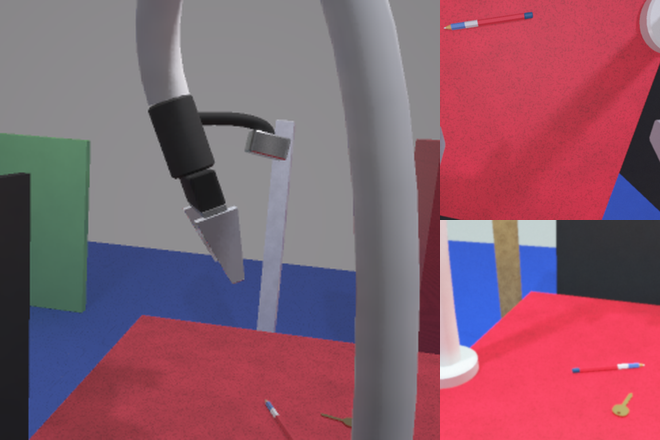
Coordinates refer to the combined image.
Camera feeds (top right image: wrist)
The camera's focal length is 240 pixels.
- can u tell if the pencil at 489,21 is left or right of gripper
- Left.
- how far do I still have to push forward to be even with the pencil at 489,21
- 21.9cm.
